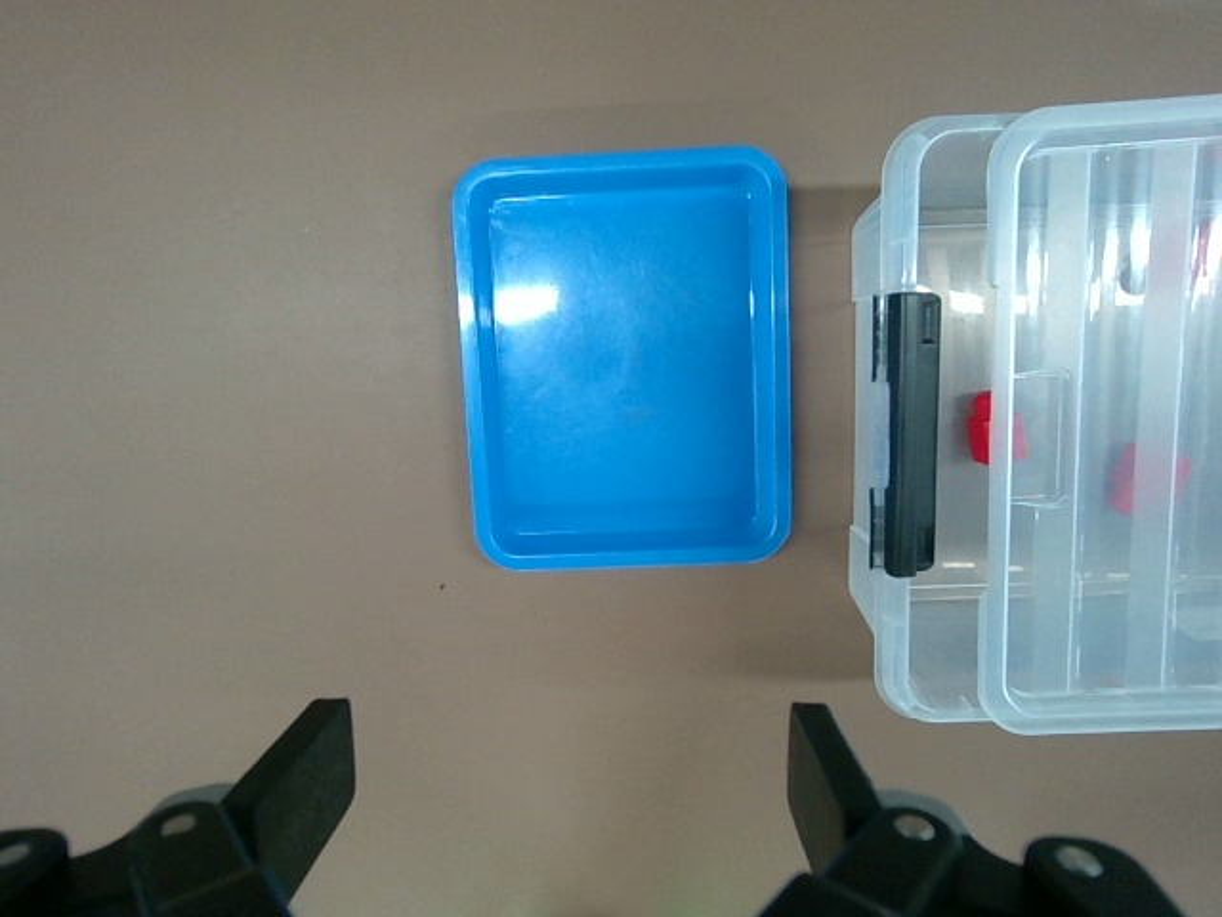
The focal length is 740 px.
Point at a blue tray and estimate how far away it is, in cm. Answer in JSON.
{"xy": [625, 276], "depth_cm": 61.7}
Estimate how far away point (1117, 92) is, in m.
0.589
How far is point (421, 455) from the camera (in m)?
0.643
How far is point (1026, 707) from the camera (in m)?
0.487
